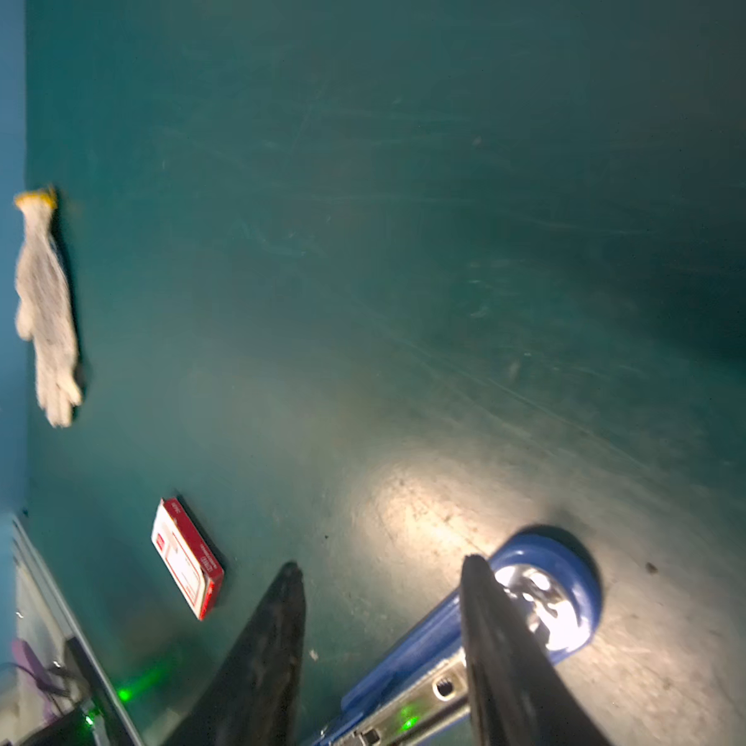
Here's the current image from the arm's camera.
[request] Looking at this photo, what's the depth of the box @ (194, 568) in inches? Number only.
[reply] 11.1
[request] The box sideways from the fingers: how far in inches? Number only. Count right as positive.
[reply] -4.7
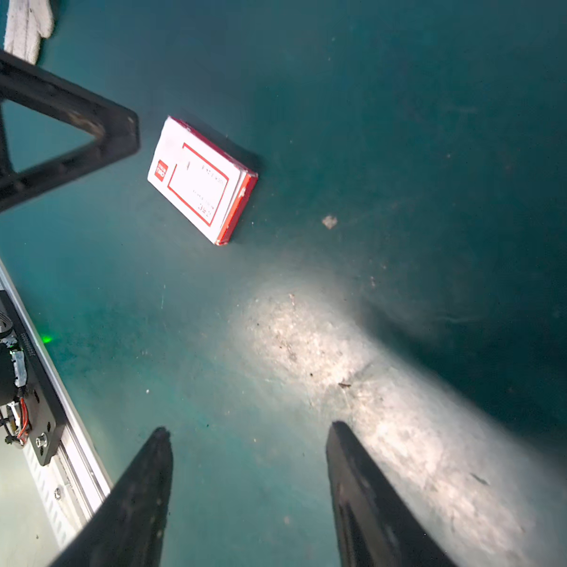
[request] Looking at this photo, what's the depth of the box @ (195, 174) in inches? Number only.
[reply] 6.9
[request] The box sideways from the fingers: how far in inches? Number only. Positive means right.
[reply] -1.0
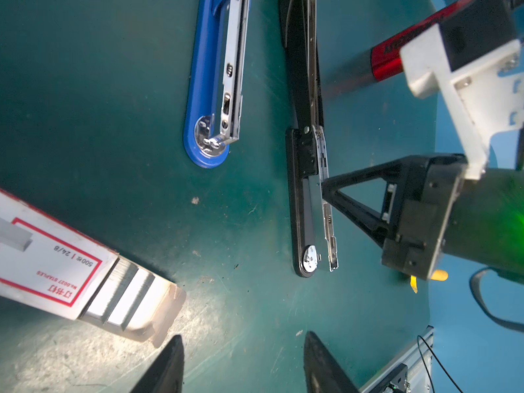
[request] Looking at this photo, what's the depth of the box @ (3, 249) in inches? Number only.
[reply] 4.0
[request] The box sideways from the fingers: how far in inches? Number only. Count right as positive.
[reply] -4.3
